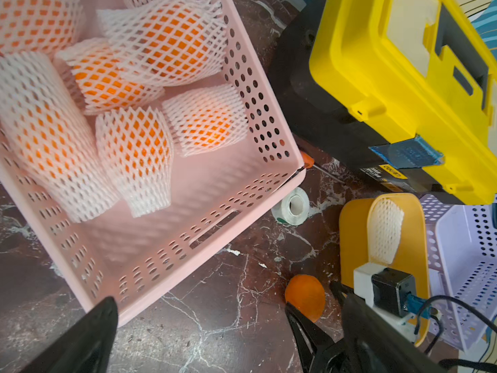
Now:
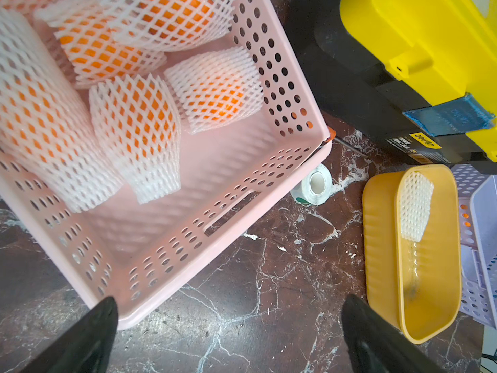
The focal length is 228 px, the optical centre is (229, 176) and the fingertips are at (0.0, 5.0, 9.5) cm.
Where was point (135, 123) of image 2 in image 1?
[134, 147]
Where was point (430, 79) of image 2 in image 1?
[385, 122]
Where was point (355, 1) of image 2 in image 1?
[319, 60]
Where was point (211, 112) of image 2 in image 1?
[201, 139]
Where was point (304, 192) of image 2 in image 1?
[284, 212]
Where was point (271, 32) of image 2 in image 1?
[255, 75]
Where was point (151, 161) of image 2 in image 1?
[145, 180]
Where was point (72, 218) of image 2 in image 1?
[71, 227]
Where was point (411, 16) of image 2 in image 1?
[364, 73]
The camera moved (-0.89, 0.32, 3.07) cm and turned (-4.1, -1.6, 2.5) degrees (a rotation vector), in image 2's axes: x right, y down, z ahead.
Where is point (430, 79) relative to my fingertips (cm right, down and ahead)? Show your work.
In image 1: (385, 122)
Lens distortion: small
Corrected for the turn = (385, 122) rotated by (4.1, 1.6, -2.5) degrees = (395, 96)
Parallax in x = 395 - 430 = -35 px
Pixels from centre = 395 - 229 = 166 px
Depth = (focal length * move right - pixels from centre * move ahead) / parallax = (228 * (-0.89) - 166 * 3.07) / (-35) = (-202.92 - 509.62) / (-35) = -712.54 / (-35) = 20.4 cm
Right of the camera ~ 18.1 cm
Down from the camera ~ -8.2 cm
Offset = (right, down, depth) - fingertips = (18.1, -8.2, 20.4) - (0.0, 5.0, 9.5) = (18.1, -13.2, 10.9) cm
Between the fingers? no
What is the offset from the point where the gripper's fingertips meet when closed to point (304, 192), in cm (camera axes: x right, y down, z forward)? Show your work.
In image 1: (284, 212)
Lens distortion: small
Corrected for the turn = (284, 212) rotated by (4.1, 1.6, -2.5) degrees = (291, 193)
Parallax in x = 291 - 304 = -13 px
Pixels from centre = 291 - 229 = 62 px
Depth = (focal length * move right - pixels from centre * move ahead) / parallax = (228 * (-0.89) - 62 * 3.07) / (-13) = (-202.92 - 190.34) / (-13) = -393.26 / (-13) = 30.3 cm
Right of the camera = (x - centre x) * depth / focal length = (304 - 229) * 30.3 / 228 = 10.0 cm
Down from the camera = (y - centre y) * depth / focal length = (192 - 176) * 30.3 / 228 = 2.1 cm
Offset = (right, down, depth) - fingertips = (10.0, 2.1, 30.3) - (0.0, 5.0, 9.5) = (10.0, -2.9, 20.8) cm
Between the fingers? no
